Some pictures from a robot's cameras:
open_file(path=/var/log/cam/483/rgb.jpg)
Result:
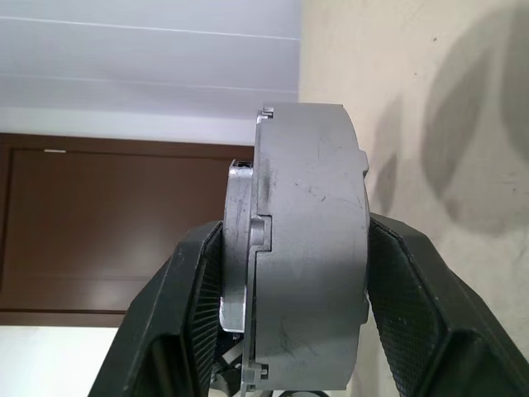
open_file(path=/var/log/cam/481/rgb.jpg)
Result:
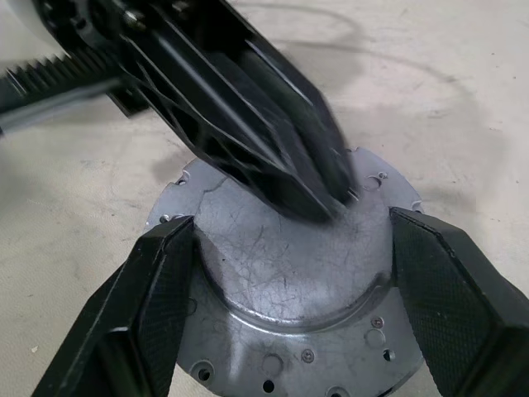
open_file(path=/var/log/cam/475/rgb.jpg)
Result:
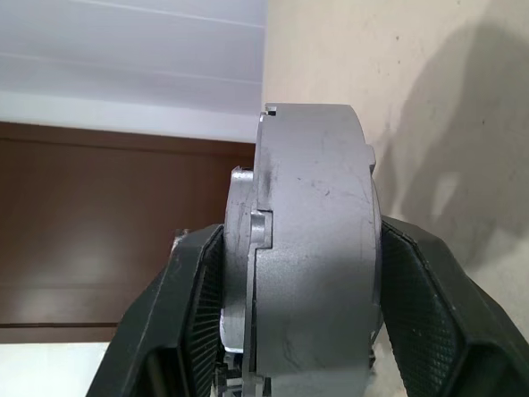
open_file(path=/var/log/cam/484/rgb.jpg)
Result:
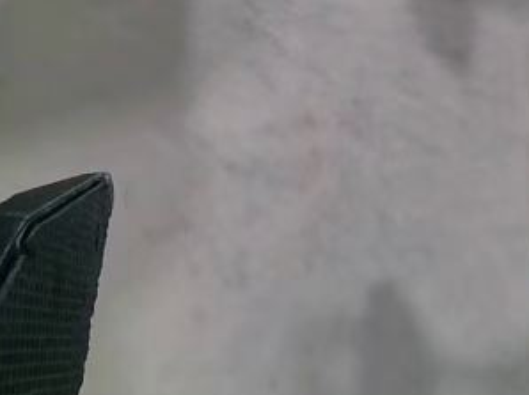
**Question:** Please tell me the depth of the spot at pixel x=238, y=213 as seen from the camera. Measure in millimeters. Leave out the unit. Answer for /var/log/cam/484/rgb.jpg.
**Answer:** 245

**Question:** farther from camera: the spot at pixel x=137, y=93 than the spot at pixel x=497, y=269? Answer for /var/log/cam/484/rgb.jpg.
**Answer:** Yes.

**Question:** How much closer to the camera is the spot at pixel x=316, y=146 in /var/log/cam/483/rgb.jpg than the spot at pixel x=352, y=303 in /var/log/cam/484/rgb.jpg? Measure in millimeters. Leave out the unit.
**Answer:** 131

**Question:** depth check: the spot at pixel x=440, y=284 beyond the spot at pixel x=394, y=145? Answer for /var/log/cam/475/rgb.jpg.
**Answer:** No.

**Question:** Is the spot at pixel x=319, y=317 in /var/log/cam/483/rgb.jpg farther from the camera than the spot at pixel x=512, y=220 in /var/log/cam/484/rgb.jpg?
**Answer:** No.

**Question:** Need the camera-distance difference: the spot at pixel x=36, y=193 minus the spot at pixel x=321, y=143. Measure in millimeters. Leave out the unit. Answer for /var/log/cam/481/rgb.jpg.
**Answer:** 58

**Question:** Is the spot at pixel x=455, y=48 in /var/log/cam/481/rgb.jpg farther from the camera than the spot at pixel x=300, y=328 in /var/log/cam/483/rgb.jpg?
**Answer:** Yes.

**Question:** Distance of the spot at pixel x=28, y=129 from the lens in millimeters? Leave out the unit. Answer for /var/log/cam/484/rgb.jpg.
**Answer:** 261

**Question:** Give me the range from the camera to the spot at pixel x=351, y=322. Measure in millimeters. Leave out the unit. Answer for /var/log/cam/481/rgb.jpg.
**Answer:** 85

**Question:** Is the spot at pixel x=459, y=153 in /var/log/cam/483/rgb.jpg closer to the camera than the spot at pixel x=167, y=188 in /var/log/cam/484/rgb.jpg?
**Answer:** Yes.

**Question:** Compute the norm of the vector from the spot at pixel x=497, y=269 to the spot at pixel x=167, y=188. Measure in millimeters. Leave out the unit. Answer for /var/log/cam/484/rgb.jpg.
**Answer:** 116

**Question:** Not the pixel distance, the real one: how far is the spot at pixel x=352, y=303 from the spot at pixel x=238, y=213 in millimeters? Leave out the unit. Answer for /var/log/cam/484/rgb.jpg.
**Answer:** 50

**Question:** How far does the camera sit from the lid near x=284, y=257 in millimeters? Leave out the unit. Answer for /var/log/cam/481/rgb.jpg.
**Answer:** 94

